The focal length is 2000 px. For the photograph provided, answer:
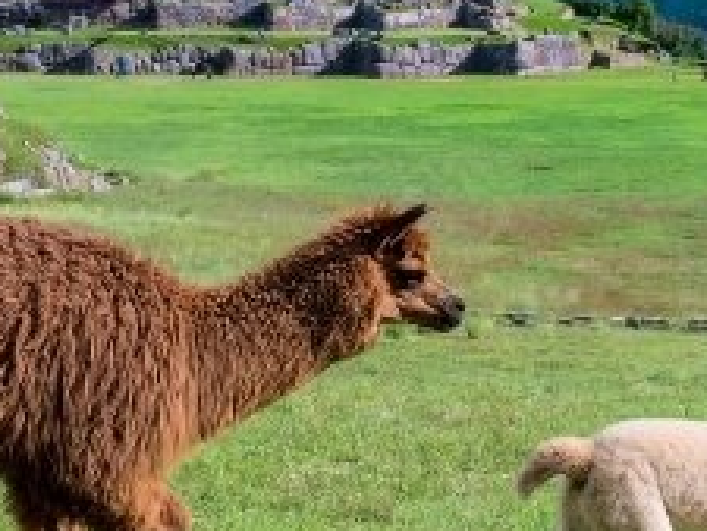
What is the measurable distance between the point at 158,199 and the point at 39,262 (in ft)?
150

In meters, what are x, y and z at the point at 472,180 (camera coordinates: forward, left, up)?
(62.48, -3.71, 2.65)

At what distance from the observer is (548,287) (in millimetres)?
40367

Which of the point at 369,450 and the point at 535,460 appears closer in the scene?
the point at 535,460

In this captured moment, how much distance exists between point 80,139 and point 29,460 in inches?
2749

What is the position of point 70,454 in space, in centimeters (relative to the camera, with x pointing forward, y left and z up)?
(925, 131, -87)

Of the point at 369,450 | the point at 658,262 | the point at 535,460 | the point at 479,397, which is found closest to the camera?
the point at 535,460

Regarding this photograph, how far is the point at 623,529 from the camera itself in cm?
879

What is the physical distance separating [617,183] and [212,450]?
46682 mm

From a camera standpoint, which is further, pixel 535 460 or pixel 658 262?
pixel 658 262

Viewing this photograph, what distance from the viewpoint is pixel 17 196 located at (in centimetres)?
5419

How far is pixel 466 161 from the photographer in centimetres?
6867

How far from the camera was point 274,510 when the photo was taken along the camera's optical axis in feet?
44.4

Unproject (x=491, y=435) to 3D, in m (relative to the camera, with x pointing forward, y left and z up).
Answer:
(17.83, -1.22, -1.50)

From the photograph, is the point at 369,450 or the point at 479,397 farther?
the point at 479,397

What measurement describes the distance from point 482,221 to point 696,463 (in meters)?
42.1

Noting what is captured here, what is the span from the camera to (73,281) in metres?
9.63

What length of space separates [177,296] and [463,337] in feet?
68.4

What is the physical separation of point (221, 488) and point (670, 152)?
5933 cm

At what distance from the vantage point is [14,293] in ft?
30.7

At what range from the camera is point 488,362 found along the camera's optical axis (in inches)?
1061

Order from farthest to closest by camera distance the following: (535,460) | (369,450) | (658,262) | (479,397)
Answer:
(658,262), (479,397), (369,450), (535,460)

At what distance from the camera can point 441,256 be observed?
4383cm
